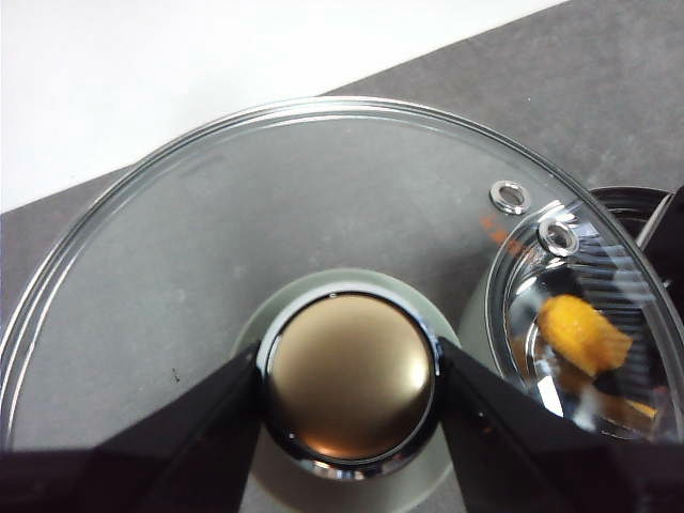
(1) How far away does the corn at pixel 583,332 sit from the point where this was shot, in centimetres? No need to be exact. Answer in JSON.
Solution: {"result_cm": 36}
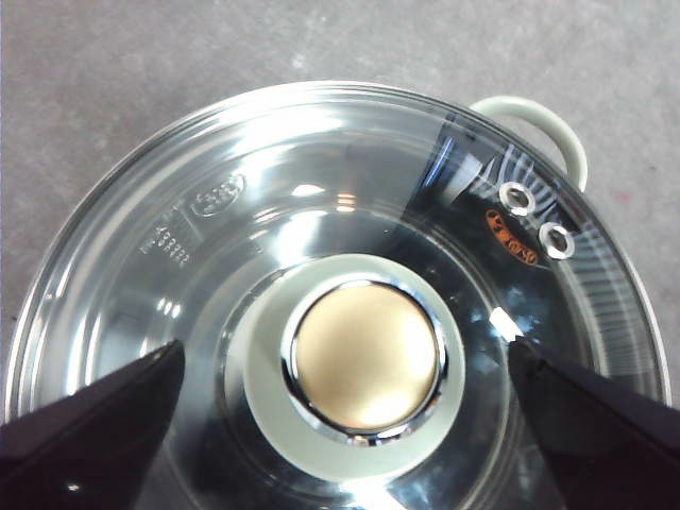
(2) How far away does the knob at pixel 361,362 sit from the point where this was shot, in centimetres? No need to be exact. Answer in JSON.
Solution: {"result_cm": 13}
